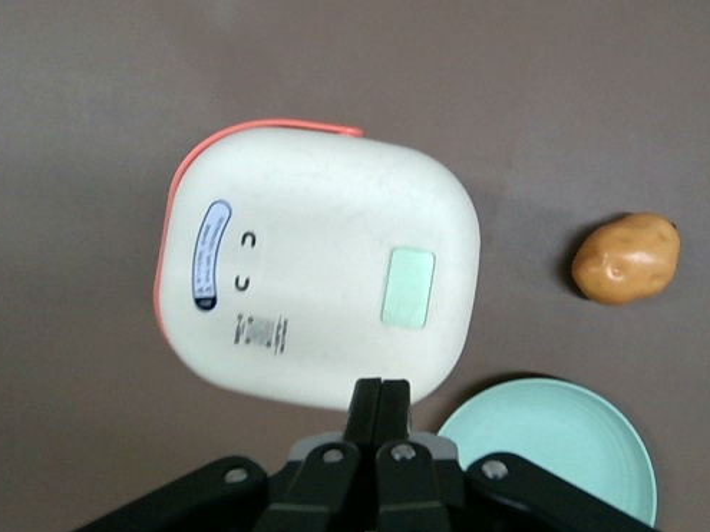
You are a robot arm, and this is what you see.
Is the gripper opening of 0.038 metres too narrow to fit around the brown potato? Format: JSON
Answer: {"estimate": true}
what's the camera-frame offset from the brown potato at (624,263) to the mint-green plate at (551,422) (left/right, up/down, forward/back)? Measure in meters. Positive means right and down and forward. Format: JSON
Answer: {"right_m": -0.049, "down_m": 0.143, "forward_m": 0.039}
